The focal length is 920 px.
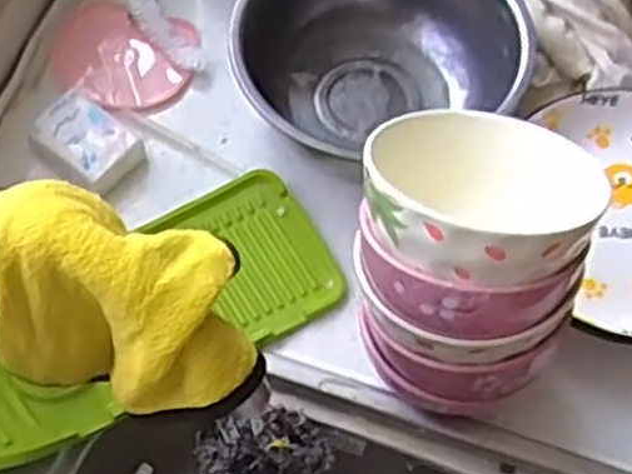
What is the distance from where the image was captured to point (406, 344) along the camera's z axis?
498mm

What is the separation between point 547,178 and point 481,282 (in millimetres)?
68

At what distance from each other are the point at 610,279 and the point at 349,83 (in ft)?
0.78

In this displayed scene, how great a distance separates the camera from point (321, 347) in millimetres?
612

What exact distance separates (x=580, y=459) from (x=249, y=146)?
307 millimetres

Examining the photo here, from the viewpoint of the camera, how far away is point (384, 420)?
589 millimetres

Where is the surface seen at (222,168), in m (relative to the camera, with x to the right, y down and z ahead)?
(-0.071, -0.050, 0.674)

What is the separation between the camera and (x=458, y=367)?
1.614 ft

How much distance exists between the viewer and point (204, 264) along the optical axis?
36.8cm

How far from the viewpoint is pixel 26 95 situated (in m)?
0.69

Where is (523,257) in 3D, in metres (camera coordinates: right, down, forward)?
(0.093, 0.010, 0.434)

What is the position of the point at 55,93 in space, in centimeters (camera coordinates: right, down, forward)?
(-20.2, -11.1, 69.1)

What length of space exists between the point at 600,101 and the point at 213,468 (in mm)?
364

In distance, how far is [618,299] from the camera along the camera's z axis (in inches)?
24.37

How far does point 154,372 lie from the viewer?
36.5cm

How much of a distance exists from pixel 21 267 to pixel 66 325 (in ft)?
0.15

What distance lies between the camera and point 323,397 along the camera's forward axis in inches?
23.33
